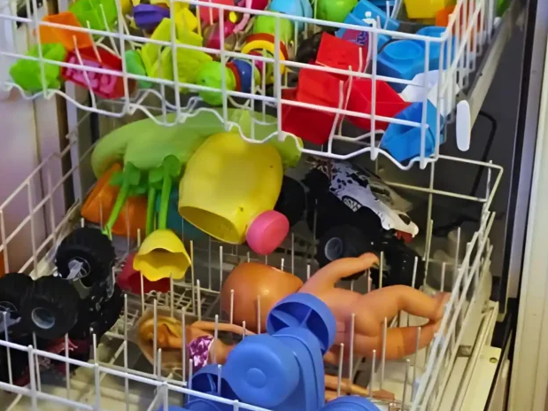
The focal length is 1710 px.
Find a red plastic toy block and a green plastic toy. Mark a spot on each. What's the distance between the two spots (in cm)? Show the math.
Red plastic toy block: pixel (312, 117), depth ≈ 163.9 cm
Green plastic toy: pixel (38, 69), depth ≈ 168.3 cm
Difference in the image plane ≈ 27.2 cm
Depth difference = 168.3 − 163.9 = 4.4 cm
Straight-line distance = √(difference in the image plane² + depth difference²) = √(27.2² + 4.4²) = 27.6 cm
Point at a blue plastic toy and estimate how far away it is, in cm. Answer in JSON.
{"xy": [285, 393], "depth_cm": 151.1}
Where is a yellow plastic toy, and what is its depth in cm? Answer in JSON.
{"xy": [230, 187], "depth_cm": 175.9}
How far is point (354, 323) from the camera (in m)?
1.688
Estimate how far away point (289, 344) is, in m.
1.527
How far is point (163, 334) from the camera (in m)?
1.752
